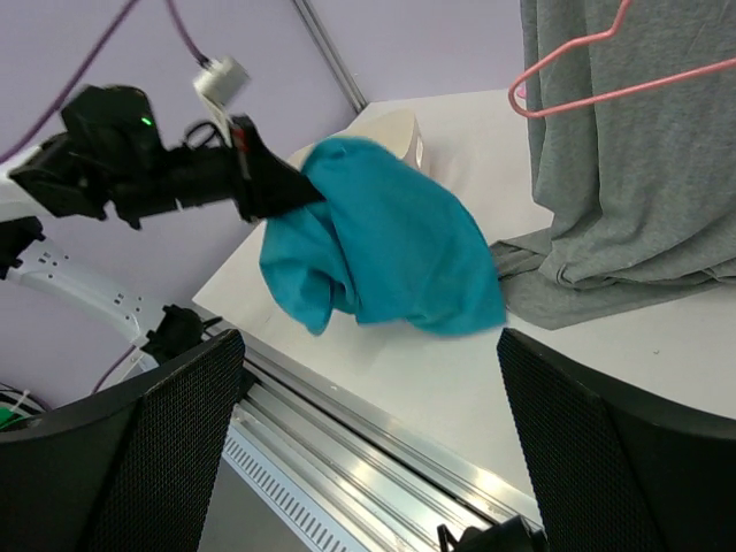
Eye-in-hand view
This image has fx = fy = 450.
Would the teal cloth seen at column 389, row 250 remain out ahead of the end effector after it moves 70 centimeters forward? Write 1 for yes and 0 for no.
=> 0
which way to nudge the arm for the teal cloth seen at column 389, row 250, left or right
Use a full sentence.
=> To line up with the teal cloth seen at column 389, row 250, the gripper must shift right.
